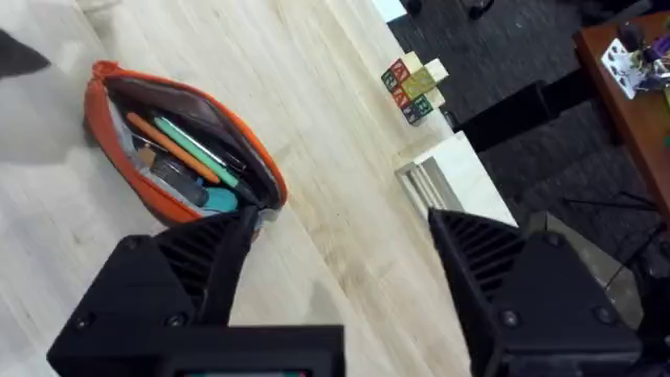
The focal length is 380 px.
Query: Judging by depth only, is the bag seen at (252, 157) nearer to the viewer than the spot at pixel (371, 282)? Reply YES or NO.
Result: YES.
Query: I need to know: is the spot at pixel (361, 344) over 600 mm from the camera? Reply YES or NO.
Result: NO.
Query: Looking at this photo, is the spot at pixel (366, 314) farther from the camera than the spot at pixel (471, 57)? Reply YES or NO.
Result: NO.
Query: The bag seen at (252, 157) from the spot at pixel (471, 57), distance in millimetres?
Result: 2077
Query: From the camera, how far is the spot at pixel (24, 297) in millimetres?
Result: 357
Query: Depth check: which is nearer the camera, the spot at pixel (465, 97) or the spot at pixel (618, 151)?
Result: spot at pixel (465, 97)
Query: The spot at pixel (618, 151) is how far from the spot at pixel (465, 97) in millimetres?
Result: 1237
